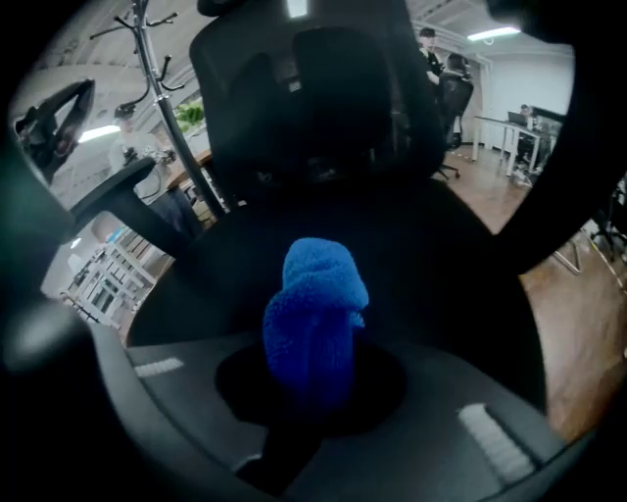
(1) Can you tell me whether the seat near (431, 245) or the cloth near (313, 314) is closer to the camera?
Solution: the cloth
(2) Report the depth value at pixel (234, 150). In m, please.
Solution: 0.253 metres
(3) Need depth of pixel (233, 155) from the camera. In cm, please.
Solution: 26.1 centimetres
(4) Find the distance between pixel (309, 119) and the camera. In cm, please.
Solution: 20.3 centimetres
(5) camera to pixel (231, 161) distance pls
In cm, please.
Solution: 27.2 centimetres
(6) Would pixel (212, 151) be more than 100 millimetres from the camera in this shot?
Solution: yes
